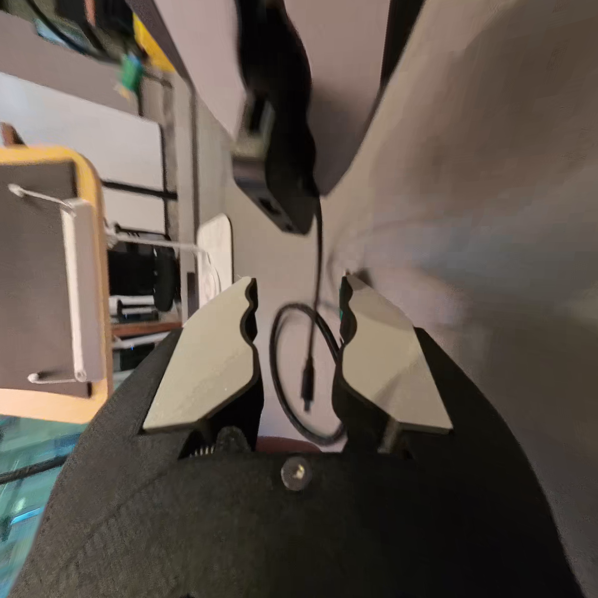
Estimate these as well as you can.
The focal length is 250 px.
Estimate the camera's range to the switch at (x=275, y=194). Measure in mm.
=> Looks like 86 millimetres.
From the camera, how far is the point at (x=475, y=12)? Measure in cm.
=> Roughly 11.7 centimetres.
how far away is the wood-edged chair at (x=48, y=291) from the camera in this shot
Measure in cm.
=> 31.0 centimetres or so.
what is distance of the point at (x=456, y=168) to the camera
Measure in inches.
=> Approximately 5.0 inches.
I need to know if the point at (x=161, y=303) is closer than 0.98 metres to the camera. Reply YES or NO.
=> NO.
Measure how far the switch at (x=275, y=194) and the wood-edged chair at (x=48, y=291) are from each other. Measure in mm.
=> I'd say 377 millimetres.
